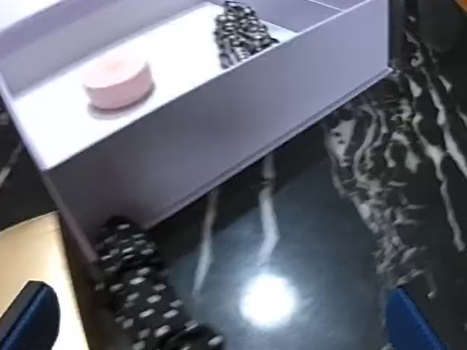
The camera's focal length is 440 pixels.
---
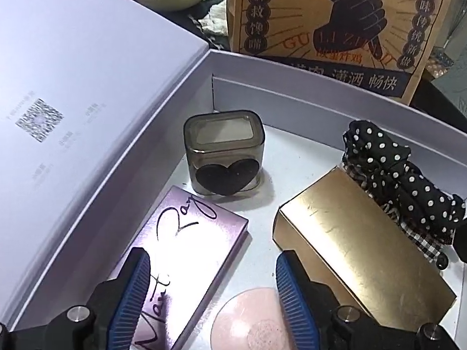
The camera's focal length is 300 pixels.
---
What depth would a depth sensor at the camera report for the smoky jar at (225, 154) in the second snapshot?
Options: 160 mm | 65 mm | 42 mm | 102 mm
160 mm
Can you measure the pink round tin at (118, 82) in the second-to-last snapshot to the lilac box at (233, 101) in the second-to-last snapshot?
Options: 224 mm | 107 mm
107 mm
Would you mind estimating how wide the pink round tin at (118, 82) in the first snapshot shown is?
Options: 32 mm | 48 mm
48 mm
